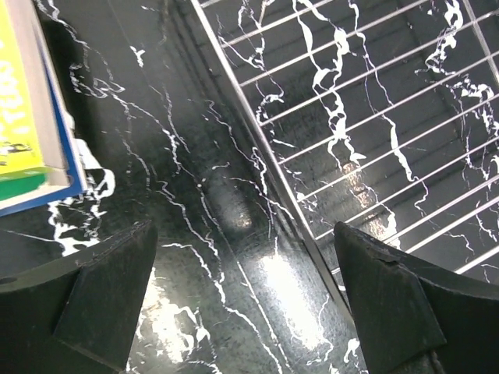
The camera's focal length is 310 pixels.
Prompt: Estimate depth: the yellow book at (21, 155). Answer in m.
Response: approx. 0.160 meters

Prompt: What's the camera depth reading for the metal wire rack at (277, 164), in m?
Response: approx. 0.240 meters

